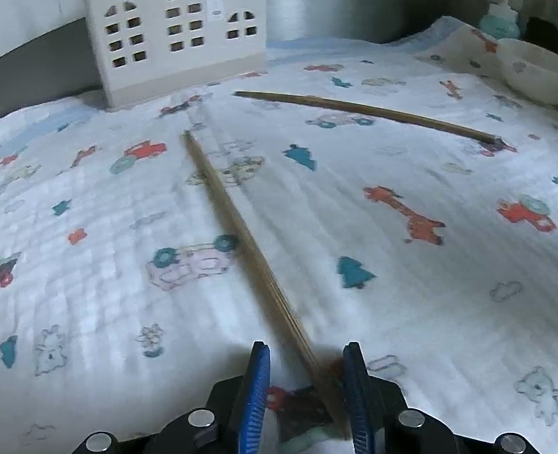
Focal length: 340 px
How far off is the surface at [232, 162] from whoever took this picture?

222 millimetres

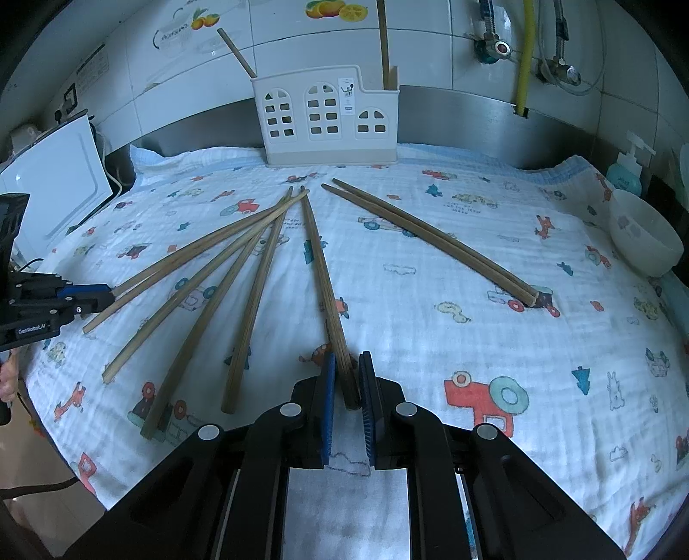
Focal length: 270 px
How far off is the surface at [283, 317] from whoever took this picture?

153 millimetres

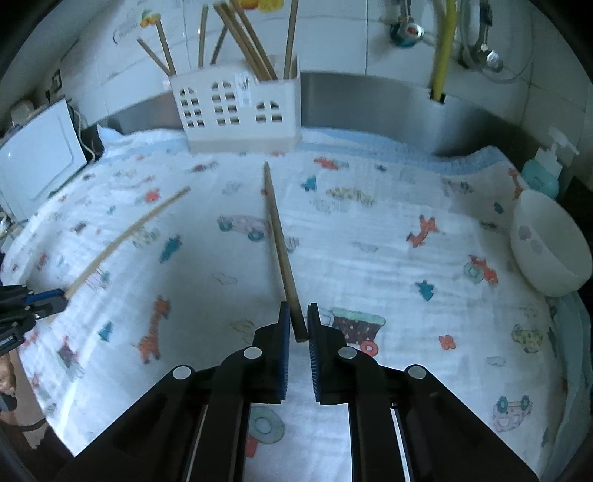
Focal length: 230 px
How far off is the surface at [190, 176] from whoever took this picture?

274 millimetres

